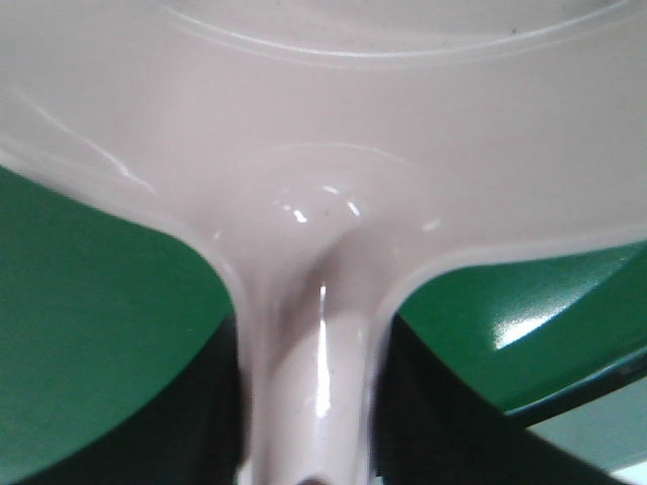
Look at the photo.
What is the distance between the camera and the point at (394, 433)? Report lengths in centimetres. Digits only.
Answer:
7.0
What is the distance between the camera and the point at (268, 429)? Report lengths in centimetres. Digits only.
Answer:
7.2
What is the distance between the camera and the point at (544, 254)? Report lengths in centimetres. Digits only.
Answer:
16.1
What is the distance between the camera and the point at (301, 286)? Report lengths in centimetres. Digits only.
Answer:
10.2
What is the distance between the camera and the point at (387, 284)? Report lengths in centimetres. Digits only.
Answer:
12.0
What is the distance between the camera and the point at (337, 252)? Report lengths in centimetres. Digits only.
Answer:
10.8
